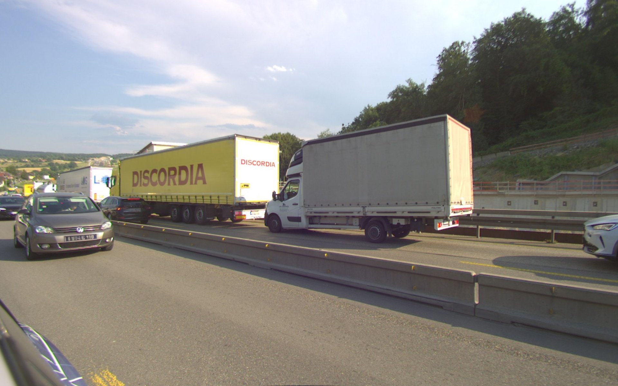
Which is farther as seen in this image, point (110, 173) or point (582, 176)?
point (582, 176)

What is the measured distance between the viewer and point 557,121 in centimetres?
5871

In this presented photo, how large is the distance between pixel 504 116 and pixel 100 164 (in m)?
73.9

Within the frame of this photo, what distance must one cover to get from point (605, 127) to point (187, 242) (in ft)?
222

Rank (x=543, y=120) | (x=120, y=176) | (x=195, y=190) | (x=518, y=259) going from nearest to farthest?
(x=518, y=259) → (x=195, y=190) → (x=120, y=176) → (x=543, y=120)

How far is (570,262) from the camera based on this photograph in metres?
6.88

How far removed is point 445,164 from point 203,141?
1099 centimetres

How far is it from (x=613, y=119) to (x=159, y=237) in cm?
6953

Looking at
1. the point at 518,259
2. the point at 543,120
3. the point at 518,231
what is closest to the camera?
the point at 518,259

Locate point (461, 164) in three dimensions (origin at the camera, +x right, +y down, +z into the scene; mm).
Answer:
(4490, -770, 9150)

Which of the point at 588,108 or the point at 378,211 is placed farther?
the point at 588,108

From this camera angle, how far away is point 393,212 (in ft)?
29.6

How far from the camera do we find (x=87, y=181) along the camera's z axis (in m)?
28.0

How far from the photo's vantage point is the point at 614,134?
1650 inches

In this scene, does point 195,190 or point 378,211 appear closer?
point 378,211

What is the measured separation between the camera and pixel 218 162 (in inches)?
567

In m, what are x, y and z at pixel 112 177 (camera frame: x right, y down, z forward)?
(-14.29, -1.03, 23.91)

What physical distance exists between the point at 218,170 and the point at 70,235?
6.86 meters

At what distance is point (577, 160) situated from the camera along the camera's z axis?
40948 mm

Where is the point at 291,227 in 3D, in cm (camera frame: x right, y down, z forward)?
(-49, 127, 1181)

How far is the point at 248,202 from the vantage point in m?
14.2

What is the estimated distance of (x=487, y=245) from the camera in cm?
921

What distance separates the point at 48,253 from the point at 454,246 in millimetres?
10843
